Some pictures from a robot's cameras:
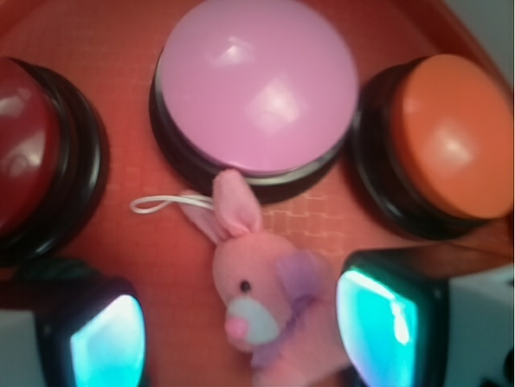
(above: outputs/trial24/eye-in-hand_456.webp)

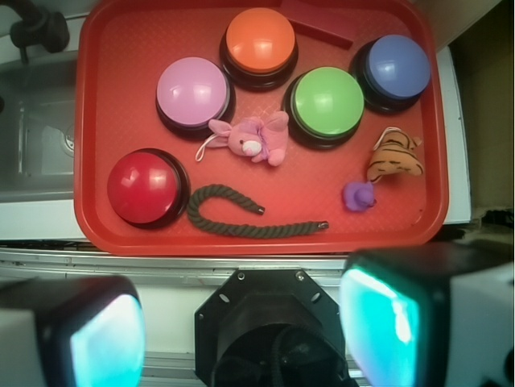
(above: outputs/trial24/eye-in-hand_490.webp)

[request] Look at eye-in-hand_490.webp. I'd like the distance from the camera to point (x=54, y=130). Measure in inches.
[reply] 11.9
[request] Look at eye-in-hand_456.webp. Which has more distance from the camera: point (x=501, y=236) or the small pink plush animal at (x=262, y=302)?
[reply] point (x=501, y=236)
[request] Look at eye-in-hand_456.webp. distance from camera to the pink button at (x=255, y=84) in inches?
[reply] 3.4
